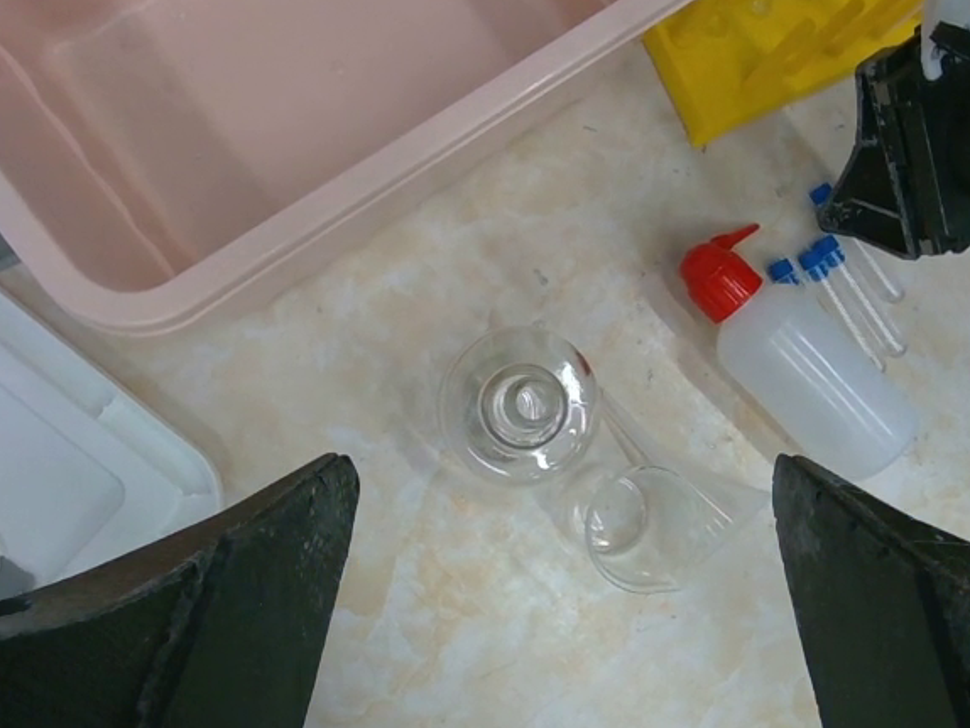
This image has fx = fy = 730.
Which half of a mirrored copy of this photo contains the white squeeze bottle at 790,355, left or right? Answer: left
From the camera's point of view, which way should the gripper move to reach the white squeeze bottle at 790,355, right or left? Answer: right
